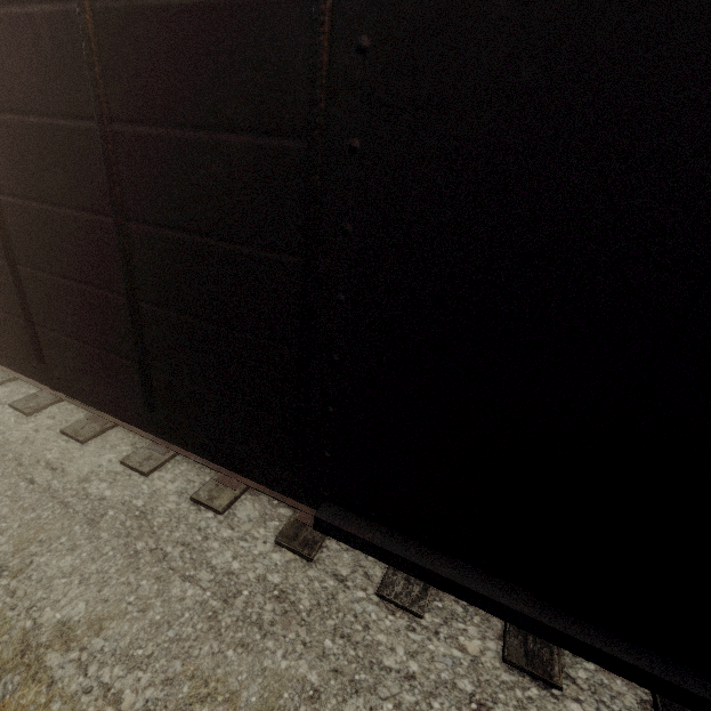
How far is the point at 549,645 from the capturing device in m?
2.87

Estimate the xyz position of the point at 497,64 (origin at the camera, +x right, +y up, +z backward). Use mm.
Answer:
(482, 993, -1241)

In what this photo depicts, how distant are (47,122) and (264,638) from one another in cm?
386

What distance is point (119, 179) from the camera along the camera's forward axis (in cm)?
212

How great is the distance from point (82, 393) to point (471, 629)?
3824mm

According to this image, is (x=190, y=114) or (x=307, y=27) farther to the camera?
(x=190, y=114)

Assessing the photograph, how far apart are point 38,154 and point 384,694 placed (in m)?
4.34

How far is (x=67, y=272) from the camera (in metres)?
2.64

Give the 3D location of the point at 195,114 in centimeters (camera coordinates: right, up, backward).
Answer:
(-78, 117, -177)

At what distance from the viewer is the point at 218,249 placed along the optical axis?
2012 mm

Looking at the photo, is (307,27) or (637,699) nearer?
(307,27)

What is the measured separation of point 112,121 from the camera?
1.99 metres

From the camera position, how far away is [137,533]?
11.5ft

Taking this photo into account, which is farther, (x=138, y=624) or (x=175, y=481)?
(x=175, y=481)

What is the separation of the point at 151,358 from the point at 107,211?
984mm

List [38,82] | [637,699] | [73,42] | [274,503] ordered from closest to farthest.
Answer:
[73,42]
[38,82]
[637,699]
[274,503]

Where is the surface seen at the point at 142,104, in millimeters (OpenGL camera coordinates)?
(-1096, 1289, -1870)

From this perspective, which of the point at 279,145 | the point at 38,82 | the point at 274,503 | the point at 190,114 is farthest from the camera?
the point at 274,503

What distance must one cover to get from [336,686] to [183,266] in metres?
3.11

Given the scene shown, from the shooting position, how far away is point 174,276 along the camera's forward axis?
2.23 m

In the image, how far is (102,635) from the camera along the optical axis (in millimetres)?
2803

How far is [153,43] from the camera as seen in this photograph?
172cm

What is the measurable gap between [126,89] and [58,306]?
179 cm
